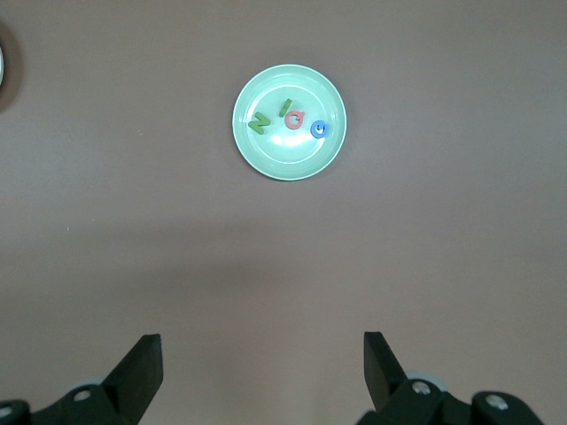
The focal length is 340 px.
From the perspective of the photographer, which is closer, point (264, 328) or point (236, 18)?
point (236, 18)

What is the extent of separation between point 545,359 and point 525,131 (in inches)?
17.71

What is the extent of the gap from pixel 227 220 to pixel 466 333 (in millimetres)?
512

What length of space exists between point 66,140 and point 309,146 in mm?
439

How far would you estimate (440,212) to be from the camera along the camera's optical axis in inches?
25.14

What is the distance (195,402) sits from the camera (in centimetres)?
67.4

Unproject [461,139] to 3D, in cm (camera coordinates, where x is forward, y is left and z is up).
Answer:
(62.4, -32.2, 13.7)

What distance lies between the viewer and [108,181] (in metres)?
0.62

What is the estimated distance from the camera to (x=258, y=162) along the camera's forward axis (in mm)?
610

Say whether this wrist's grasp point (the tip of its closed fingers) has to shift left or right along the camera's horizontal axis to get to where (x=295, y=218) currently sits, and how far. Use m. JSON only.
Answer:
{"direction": "right", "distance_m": 0.029}

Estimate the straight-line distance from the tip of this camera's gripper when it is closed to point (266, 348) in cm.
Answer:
54.0

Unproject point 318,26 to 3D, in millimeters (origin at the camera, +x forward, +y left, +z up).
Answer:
(600, -58, 331)

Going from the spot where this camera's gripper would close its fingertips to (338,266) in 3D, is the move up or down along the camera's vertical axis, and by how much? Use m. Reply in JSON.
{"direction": "down", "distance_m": 0.040}

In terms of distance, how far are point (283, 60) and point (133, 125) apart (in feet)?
0.96

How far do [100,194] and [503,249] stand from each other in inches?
30.05

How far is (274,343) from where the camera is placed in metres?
0.66

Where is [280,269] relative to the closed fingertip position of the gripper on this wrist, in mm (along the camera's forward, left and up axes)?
(483, -1, -45)

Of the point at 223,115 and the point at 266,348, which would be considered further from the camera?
the point at 266,348

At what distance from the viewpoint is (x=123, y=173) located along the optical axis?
624 mm

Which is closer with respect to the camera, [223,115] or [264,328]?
[223,115]

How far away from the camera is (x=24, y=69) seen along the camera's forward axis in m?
0.60

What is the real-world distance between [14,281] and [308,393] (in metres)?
0.60

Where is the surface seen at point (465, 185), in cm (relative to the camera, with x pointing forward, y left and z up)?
(63.4, -33.4, 5.3)

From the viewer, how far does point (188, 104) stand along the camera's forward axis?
2.007 feet

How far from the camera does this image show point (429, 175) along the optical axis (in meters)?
0.63
